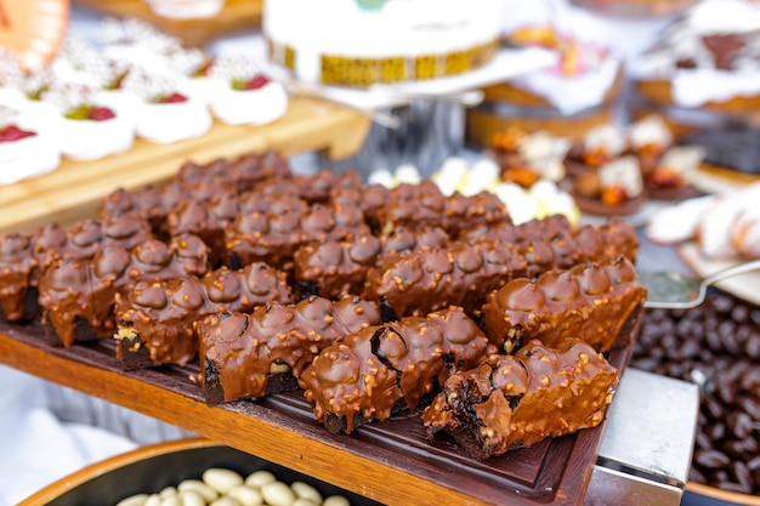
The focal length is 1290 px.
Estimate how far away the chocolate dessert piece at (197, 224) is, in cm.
70.1
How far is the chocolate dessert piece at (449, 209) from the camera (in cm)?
72.4
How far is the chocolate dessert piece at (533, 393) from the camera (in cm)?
57.4
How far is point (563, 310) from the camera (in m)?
0.621
